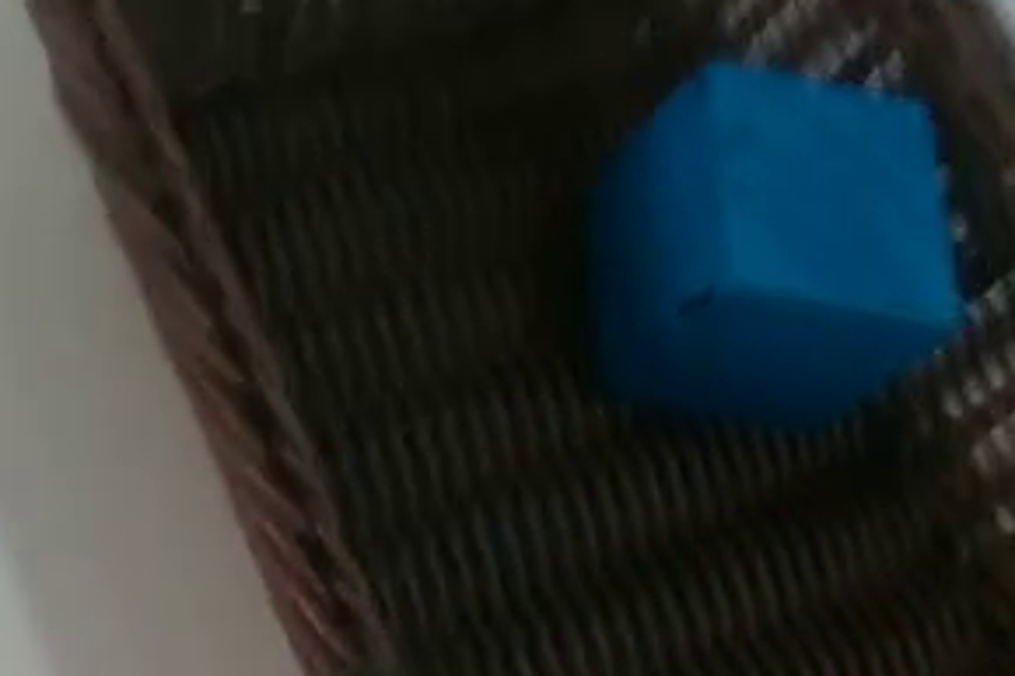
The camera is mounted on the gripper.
Is the large blue block @ (771,239) too wide to fit between gripper fingers that open to 100 mm? (yes/no) No.
The brown wicker basket @ (197,257): which way does the large blue block @ (771,239) have to move to get there, right or left? Left.
